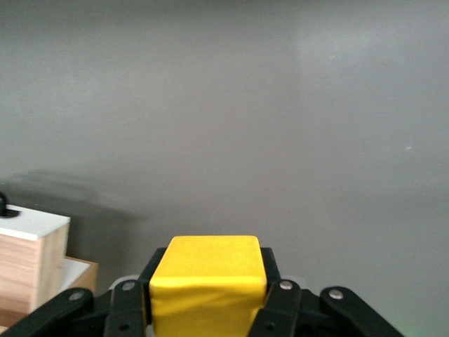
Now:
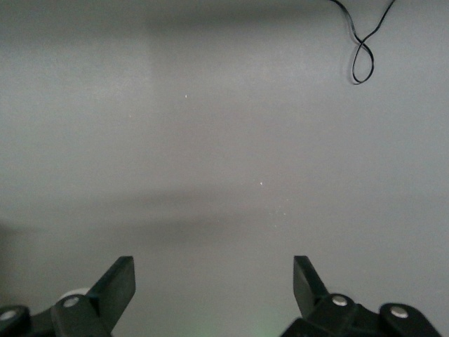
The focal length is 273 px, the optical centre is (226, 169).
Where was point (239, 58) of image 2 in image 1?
[391, 11]
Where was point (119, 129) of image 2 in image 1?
[256, 98]
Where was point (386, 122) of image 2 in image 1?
out of view
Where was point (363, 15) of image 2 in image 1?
out of view
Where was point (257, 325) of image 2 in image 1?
[397, 305]
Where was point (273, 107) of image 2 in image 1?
[426, 63]
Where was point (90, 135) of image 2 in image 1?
[224, 107]
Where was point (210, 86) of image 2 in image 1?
[358, 44]
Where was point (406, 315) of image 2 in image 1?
on the gripper
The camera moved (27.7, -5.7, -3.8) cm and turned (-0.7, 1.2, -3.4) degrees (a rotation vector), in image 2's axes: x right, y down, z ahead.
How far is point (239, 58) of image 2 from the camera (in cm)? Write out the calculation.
Match in image 1: (391, 11)
Lens distortion: small
Corrected for the turn = (391, 11) rotated by (0.7, -1.2, 3.4) degrees = (393, 18)
Shift in x = 393 - 239 = 154 px
Pixels from centre = 393 - 226 = 167 px
Depth = (focal length * move right - pixels from centre * move ahead) / shift = (273 * 27.7 - 167 * (-3.8)) / 154 = (7562.1 - (-634.6)) / 154 = 8196.7 / 154 = 53.2 cm
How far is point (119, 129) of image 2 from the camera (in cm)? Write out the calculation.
Match in image 1: (256, 98)
Lens distortion: small
Corrected for the turn = (256, 98) rotated by (0.7, -1.2, 3.4) degrees = (255, 96)
Shift in x = 255 - 119 = 136 px
Pixels from centre = 255 - 226 = 29 px
Depth = (focal length * move right - pixels from centre * move ahead) / shift = (273 * 27.7 - 29 * (-3.8)) / 136 = (7562.1 - (-110.2)) / 136 = 7672.3 / 136 = 56.4 cm
